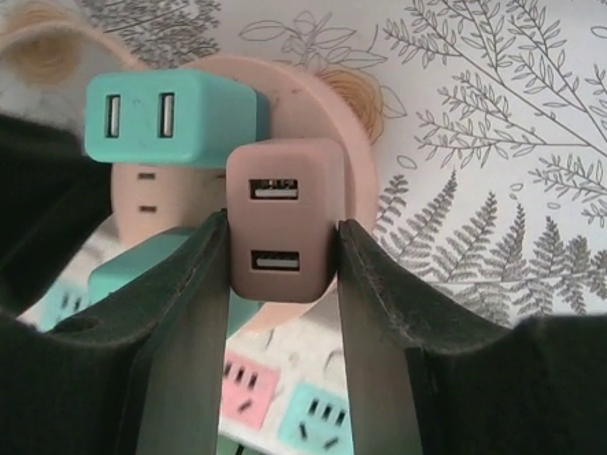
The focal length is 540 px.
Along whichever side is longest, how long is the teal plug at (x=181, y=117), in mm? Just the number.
53
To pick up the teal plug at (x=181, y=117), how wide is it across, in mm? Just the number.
23
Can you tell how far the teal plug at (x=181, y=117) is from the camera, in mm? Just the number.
129
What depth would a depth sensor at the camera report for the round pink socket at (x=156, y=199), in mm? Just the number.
184
